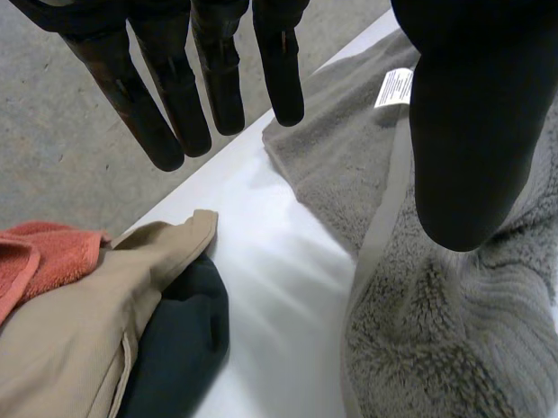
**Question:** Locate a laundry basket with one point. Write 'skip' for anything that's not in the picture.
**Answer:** skip

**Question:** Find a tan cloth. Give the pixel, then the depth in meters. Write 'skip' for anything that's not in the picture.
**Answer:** 73,337, 0.192 m

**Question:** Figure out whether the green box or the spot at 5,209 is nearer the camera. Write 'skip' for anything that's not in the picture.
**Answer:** skip

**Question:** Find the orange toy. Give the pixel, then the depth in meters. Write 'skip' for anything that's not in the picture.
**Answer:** skip

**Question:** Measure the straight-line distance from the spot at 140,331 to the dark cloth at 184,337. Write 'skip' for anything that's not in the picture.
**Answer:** 0.028 m

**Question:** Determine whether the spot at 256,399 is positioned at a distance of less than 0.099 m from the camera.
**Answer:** no

